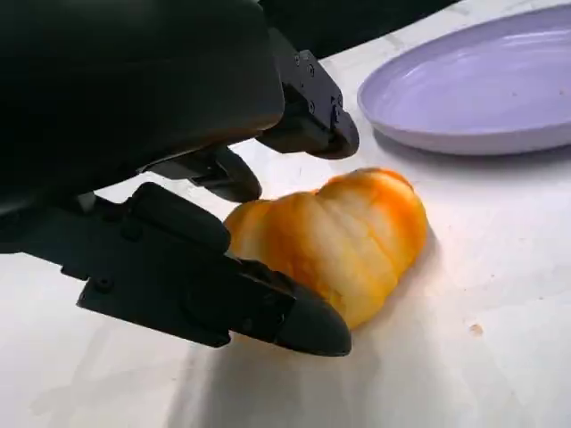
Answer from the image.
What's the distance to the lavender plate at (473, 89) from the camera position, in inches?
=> It's about 10.4 inches away.
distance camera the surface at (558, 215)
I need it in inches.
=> 6.1 inches.
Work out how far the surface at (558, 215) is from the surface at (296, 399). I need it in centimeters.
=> Roughly 13.9 centimeters in a straight line.
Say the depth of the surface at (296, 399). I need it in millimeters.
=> Around 132 millimeters.
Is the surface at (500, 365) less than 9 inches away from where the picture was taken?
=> Yes
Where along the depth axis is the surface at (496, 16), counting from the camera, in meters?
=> Close to 0.397 meters.
